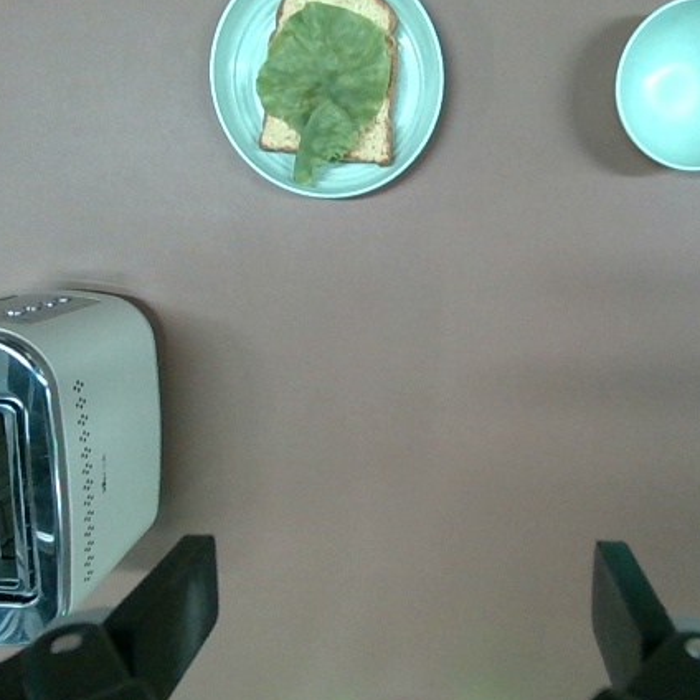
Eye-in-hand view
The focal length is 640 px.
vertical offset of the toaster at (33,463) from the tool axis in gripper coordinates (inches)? Down: 2.2 in.
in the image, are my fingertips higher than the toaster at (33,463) No.
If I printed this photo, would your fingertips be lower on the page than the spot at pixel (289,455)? Yes.
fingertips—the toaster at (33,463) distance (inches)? Approximately 16.0 in.
